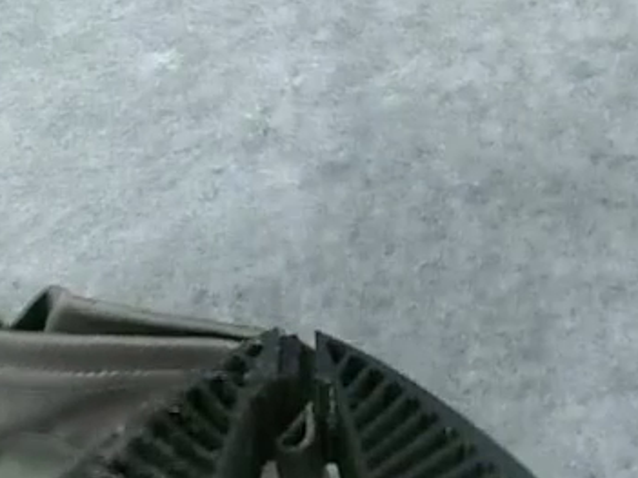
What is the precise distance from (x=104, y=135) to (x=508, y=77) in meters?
0.162

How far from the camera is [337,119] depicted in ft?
1.056

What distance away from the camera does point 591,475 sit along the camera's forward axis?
0.932ft

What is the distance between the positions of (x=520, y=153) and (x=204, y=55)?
13.4 cm

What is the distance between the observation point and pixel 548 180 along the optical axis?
30.4cm

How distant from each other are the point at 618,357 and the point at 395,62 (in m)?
0.139

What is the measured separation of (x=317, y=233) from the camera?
313 mm

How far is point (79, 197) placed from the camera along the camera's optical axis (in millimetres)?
330

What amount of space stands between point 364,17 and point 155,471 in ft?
0.873

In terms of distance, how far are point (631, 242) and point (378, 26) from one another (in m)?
0.130

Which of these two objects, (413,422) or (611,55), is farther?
(611,55)

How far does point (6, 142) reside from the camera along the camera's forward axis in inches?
13.38

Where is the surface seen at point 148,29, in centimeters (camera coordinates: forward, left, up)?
(34.6, 7.2, 8.8)

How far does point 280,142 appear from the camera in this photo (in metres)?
0.323

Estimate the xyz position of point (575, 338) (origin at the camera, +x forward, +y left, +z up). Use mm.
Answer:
(292, -91, -36)

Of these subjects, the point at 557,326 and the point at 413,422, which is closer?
the point at 413,422

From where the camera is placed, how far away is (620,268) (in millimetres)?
295

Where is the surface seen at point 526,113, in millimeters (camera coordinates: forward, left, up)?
(312, -79, 48)

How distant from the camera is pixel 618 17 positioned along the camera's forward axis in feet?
1.039

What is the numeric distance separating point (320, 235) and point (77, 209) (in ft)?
0.321
